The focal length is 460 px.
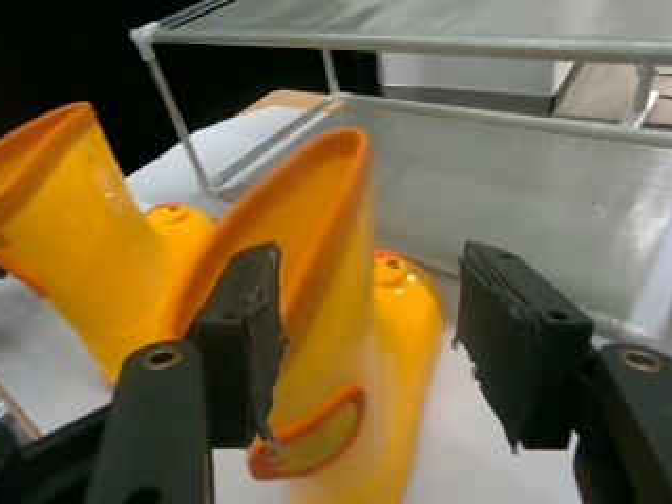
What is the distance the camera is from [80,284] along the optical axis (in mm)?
295

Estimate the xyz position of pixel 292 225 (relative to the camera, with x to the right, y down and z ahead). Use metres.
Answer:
(-0.020, -0.012, 0.213)

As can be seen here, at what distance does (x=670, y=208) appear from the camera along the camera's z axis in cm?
38.8

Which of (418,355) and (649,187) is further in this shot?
(649,187)

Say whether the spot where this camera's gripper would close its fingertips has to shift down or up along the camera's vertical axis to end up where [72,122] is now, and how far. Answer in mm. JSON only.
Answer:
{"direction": "up", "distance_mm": 92}

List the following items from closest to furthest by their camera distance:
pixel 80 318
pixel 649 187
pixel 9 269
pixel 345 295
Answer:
pixel 345 295, pixel 9 269, pixel 80 318, pixel 649 187

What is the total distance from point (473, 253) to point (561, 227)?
1.121ft

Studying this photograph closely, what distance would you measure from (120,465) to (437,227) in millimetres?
400

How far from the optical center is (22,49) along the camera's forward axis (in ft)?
3.558

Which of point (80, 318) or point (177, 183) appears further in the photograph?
point (177, 183)

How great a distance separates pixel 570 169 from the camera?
453 millimetres

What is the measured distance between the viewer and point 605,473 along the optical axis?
6.5 centimetres

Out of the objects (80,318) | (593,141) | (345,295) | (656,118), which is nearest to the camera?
(345,295)

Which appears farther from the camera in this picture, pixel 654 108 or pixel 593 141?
pixel 654 108

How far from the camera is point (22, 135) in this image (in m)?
0.302

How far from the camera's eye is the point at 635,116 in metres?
1.594

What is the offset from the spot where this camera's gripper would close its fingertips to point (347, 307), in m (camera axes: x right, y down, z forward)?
(-0.004, 0.013, 0.050)

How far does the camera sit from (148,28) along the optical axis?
1.431 ft

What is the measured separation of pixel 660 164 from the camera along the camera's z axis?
1.416 ft

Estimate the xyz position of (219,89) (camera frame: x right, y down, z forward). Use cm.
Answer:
(-38.7, -54.1, 150.7)

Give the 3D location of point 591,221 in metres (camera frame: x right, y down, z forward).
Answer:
(0.221, -0.026, 0.396)

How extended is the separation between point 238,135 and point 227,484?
0.492 metres

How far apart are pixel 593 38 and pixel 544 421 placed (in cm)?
21.5

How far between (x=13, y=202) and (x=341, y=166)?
18.6 centimetres

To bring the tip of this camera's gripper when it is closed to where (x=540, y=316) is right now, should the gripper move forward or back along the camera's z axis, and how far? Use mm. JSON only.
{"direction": "back", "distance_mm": 40}

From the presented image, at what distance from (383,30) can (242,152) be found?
367mm

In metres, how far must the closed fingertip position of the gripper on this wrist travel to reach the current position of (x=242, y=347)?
0.047
